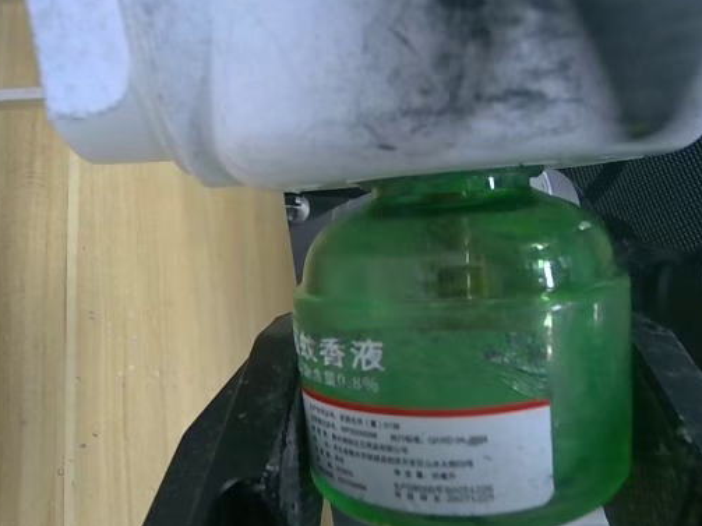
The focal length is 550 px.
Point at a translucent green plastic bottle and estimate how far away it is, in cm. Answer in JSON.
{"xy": [462, 314], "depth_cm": 5.5}
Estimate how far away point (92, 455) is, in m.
0.174
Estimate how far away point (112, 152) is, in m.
0.062
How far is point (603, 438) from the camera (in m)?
0.062
